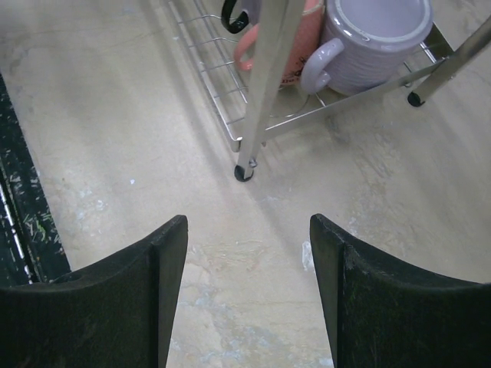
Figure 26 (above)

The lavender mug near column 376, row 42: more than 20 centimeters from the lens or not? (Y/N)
Y.
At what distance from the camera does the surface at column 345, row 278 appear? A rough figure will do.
9 centimeters.
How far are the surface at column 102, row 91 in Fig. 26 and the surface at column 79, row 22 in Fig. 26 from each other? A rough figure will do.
12 centimeters.
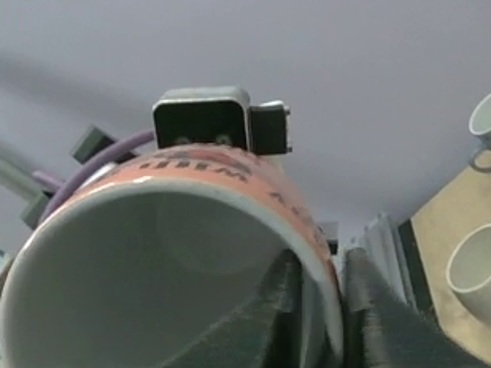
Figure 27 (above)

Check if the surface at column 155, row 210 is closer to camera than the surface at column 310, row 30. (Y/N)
Y.
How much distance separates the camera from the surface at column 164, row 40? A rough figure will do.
84 centimeters.
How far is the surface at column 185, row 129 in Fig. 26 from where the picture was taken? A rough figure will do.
38 centimeters.
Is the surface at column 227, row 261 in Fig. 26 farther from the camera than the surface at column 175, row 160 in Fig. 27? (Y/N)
Y.
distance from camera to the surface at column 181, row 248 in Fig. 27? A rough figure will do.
18 centimeters.
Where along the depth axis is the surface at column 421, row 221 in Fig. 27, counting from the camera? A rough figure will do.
87 centimeters.
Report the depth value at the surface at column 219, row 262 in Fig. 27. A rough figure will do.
19 centimeters.
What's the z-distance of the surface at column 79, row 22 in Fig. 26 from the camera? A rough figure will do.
41 centimeters.
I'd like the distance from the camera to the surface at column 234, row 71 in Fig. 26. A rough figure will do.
41 centimeters.
